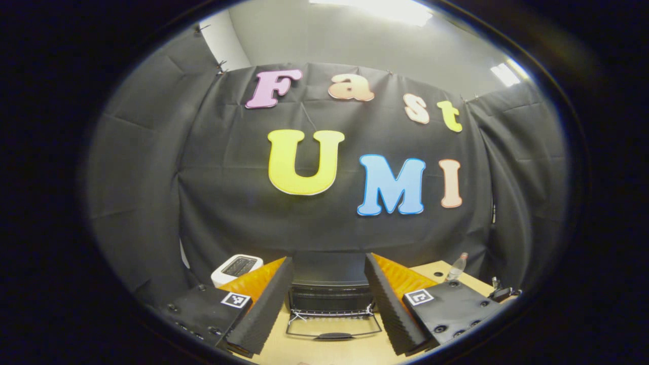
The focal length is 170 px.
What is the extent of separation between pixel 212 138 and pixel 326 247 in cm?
82.4

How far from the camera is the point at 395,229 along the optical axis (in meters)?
0.696

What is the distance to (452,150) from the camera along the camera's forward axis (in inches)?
28.78

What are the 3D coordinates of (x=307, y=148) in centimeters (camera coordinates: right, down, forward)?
(-7.5, -19.6, 71.0)

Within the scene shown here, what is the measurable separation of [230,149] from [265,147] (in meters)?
0.185

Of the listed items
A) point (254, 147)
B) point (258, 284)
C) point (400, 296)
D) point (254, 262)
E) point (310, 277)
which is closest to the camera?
point (400, 296)

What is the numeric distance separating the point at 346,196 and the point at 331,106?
51.1cm

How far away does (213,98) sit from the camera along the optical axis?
0.650 metres

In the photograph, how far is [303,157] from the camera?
709mm

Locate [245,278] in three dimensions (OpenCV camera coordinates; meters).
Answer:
(-0.059, 0.078, 0.092)

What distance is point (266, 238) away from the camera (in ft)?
2.209

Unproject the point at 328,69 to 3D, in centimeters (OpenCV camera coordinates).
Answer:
(2.8, -80.6, 73.6)

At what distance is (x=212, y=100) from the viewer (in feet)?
2.118

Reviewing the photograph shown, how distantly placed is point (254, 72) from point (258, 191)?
0.859 m

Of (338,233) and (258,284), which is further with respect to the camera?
(338,233)

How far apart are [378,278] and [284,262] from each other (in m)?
0.085

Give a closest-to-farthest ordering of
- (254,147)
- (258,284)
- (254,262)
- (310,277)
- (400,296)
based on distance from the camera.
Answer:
1. (400,296)
2. (258,284)
3. (310,277)
4. (254,262)
5. (254,147)

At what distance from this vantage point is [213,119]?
651mm

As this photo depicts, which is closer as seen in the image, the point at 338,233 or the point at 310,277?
the point at 310,277

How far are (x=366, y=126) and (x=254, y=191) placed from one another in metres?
0.628

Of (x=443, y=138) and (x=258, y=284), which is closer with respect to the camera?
(x=258, y=284)

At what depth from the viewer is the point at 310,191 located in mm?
680

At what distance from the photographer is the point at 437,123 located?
29.05 inches
